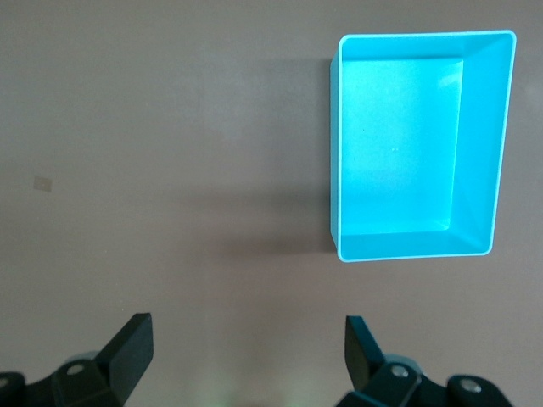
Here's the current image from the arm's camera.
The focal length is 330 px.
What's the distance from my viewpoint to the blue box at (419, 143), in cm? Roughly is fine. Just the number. 56
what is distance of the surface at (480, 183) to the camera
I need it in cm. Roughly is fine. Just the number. 51
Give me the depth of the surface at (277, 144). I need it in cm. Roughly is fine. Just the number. 56
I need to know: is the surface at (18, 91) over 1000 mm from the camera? No.
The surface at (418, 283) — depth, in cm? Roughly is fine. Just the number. 62
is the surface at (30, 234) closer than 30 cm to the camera No.
